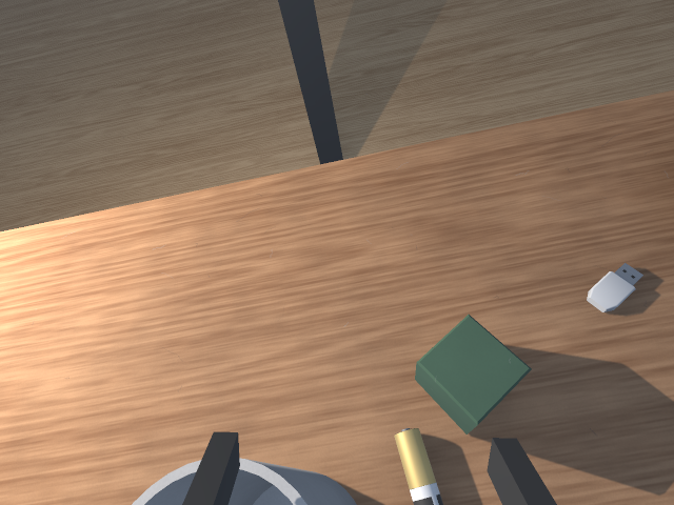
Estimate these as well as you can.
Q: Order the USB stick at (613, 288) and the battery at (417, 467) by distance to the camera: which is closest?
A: The battery is closer.
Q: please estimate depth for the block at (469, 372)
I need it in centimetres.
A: Somewhere near 19.2cm.
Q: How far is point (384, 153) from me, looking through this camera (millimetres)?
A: Around 333mm.
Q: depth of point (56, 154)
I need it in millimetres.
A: 1878mm from the camera.
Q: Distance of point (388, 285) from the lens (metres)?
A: Roughly 0.267m.
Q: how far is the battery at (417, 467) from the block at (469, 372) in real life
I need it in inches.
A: I'd say 2.2in.
